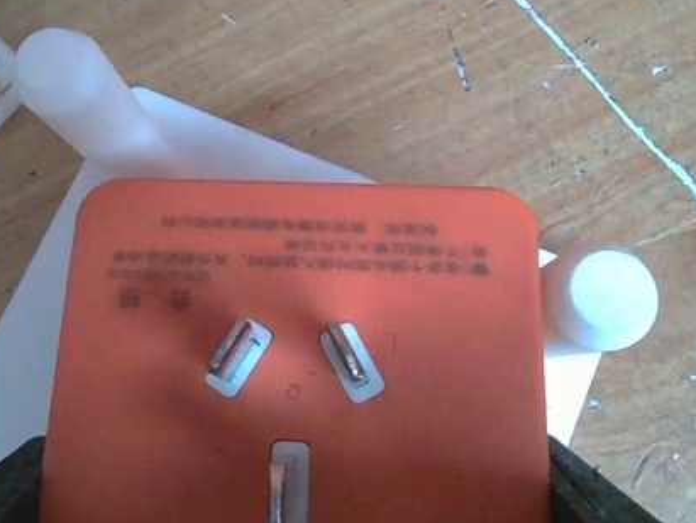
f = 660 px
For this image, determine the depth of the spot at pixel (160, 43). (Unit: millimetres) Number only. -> 169
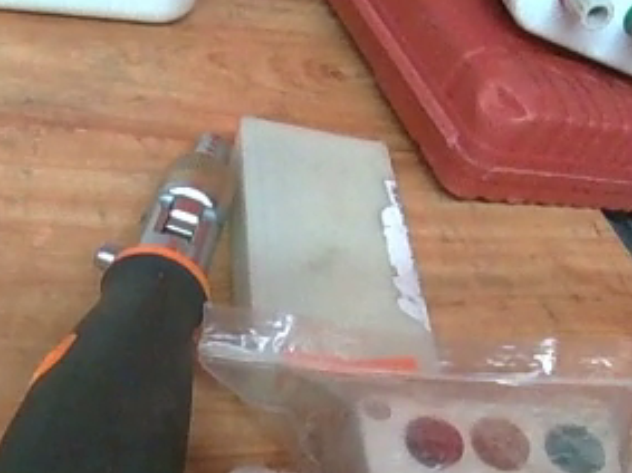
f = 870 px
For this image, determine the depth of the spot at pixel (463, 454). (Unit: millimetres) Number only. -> 170
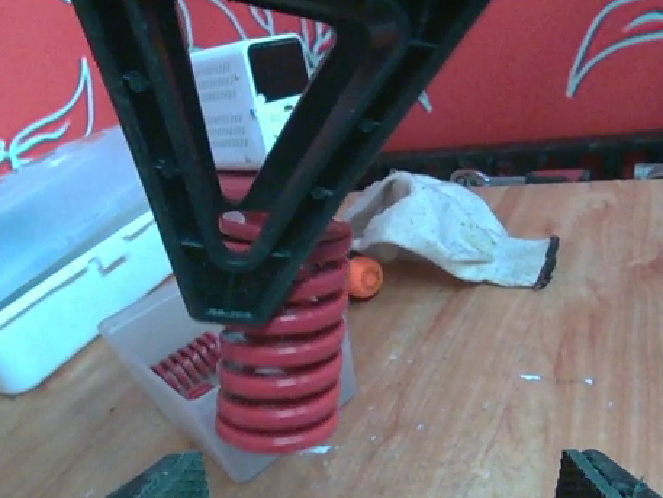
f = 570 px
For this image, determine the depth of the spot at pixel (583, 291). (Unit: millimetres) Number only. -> 394
